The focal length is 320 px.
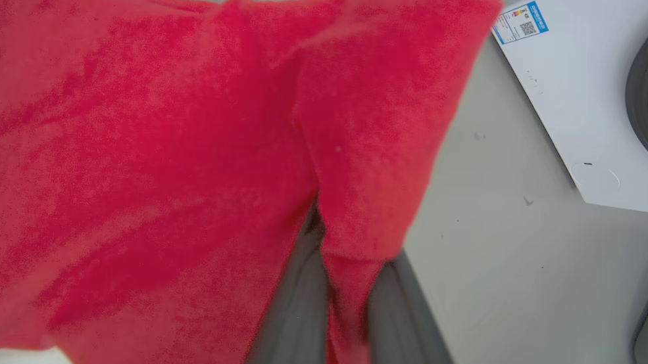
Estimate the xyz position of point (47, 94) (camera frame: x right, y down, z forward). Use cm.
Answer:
(-10.2, -3.2, 11.9)

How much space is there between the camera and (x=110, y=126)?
4.98 inches

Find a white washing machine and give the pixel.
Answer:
(620, 96)

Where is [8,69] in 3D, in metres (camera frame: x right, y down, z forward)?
(-0.111, -0.039, 0.113)

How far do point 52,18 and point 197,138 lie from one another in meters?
0.06

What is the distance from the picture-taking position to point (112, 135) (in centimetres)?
12.7

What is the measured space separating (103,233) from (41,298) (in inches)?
1.29

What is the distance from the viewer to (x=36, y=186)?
12.2 cm

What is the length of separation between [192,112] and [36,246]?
0.247 feet

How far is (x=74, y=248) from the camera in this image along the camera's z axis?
0.13 m

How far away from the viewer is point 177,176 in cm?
13.2

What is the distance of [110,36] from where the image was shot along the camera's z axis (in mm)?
118

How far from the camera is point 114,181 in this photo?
127 mm

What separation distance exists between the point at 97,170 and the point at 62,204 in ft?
0.06

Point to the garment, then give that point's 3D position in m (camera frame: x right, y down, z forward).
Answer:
[120,161], at (-0.078, -0.008, 0.127)

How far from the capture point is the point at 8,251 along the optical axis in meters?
0.12
